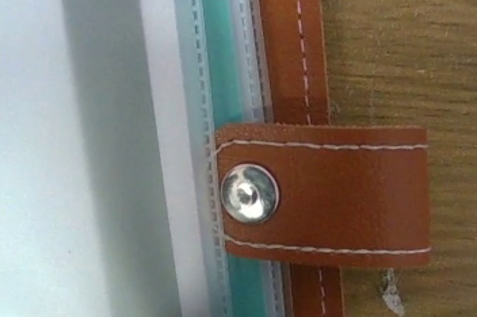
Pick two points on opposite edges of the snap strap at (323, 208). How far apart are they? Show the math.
Physical size ≈ 2.1 cm
Edges: (323, 126), (323, 266)
Size in the image = 266 - 126 = 140 px
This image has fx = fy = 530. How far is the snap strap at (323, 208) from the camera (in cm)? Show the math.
Distance = focal length × physical size / size in the image = 530 × 2.1 / 140 = 8.0 cm
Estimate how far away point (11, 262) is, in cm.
9.3
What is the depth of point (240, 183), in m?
0.082
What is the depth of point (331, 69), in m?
0.090
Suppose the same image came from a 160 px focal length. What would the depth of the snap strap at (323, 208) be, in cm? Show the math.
Distance = focal length × physical size / size in the image = 160 × 2.1 / 140 = 2.4 cm
